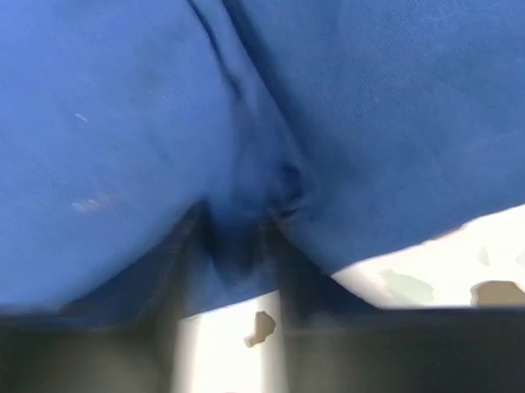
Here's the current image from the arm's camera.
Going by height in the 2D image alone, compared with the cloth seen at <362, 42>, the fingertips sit lower.
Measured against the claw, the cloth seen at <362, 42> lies right.
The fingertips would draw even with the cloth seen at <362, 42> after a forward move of 3.0 centimeters.
